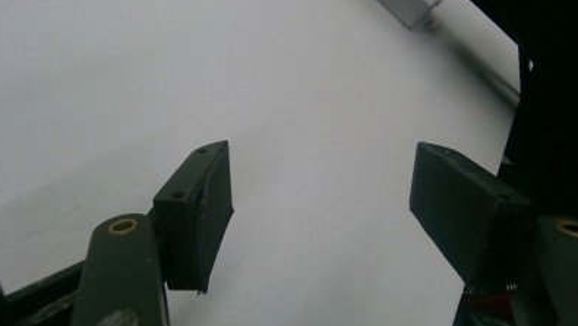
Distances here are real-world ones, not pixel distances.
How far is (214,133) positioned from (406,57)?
227 millimetres

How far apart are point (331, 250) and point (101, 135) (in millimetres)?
133

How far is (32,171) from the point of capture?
13.3 cm

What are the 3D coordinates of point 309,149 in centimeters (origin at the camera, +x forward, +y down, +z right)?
(20.5, -0.9, 1.3)

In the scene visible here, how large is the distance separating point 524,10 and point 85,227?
1.367 ft

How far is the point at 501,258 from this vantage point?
0.249 feet

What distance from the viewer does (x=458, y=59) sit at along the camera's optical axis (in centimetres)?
36.9

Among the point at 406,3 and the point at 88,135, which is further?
the point at 406,3

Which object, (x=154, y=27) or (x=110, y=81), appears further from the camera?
(x=154, y=27)

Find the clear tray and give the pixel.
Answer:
(410, 0)

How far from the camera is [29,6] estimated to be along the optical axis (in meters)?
0.167

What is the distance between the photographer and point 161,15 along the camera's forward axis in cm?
20.3

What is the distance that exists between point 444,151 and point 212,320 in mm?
116

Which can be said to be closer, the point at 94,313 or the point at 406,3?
the point at 94,313

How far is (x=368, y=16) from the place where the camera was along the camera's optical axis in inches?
12.56

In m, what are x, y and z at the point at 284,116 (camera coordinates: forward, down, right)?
(0.209, -0.031, -0.003)

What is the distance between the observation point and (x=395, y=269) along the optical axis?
0.191 metres

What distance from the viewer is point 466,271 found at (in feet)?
0.268
